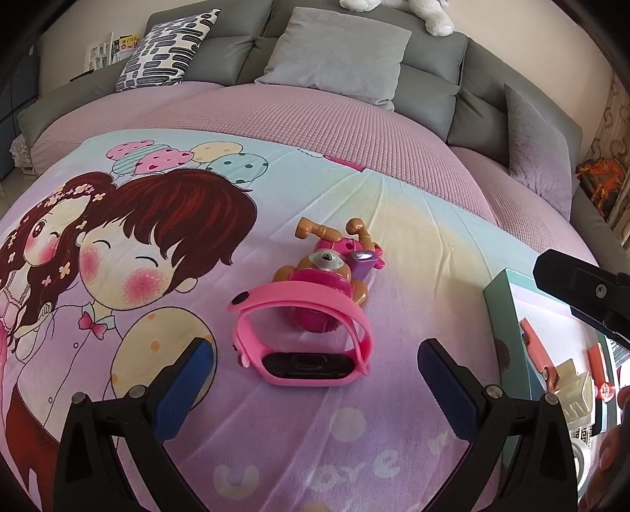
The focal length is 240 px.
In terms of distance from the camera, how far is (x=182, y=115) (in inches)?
12.62

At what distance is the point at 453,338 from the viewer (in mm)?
138

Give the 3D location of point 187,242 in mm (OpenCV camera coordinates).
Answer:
(-82, -19, 141)

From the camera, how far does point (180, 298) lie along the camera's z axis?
119 millimetres

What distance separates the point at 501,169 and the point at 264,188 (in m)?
0.760

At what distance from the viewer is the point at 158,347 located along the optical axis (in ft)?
0.336

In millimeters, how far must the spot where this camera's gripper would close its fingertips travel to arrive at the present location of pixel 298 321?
22

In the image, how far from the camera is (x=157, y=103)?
420 mm

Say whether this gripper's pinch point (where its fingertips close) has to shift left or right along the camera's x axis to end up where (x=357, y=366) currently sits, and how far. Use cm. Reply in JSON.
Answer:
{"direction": "right", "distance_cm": 1.9}

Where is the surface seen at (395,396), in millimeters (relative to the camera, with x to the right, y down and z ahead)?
(43, 67, 111)

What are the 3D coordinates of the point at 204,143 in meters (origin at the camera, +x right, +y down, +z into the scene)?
(-0.126, -0.148, 0.232)

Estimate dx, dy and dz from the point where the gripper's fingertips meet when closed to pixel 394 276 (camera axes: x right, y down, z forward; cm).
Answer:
(5.6, -3.1, 3.0)

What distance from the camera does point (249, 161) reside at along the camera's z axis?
21.5cm

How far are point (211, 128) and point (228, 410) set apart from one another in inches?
14.00

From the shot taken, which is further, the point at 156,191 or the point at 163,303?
the point at 156,191

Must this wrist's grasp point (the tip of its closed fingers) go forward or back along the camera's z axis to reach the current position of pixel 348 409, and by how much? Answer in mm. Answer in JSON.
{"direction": "back", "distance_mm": 26}

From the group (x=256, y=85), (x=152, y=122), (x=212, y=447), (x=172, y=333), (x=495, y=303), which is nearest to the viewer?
(x=212, y=447)

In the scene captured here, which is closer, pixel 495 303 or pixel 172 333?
pixel 172 333

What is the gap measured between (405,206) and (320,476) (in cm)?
22.6

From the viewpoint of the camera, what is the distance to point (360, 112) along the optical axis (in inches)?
17.15

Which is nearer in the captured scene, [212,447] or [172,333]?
[212,447]

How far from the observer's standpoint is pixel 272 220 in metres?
0.167

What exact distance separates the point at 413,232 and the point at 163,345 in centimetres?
19.9

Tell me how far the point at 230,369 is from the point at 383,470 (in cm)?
9.3

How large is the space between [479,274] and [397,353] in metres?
0.125

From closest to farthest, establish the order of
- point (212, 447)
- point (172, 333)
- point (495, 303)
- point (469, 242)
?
point (212, 447)
point (172, 333)
point (495, 303)
point (469, 242)

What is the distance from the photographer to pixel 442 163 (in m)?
0.368
